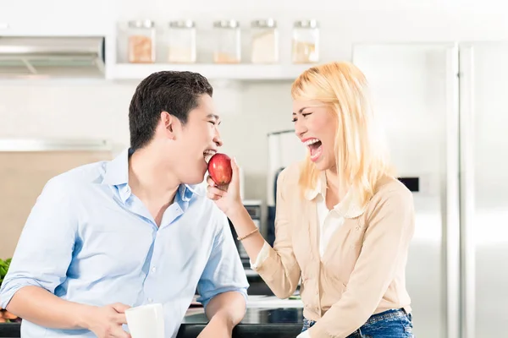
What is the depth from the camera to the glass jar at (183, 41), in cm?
372.9
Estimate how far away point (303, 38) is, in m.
3.705
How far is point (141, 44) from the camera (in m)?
3.721
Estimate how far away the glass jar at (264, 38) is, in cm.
373.4
